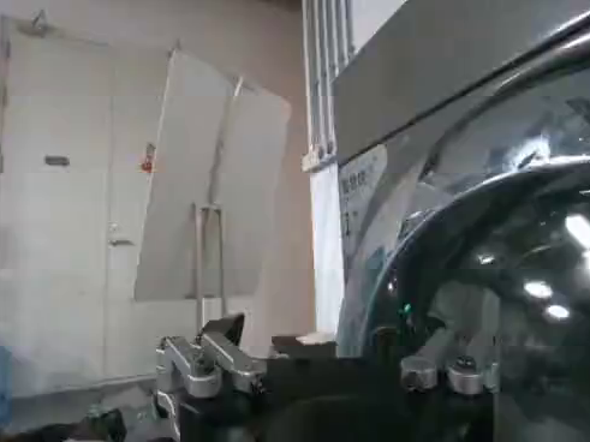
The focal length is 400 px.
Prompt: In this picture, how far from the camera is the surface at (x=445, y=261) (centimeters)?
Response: approx. 42.0 cm

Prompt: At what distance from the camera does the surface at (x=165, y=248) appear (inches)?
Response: approx. 58.8 in

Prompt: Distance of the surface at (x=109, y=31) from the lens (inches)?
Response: approx. 135.0 in

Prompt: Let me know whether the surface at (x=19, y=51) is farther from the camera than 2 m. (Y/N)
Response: Y

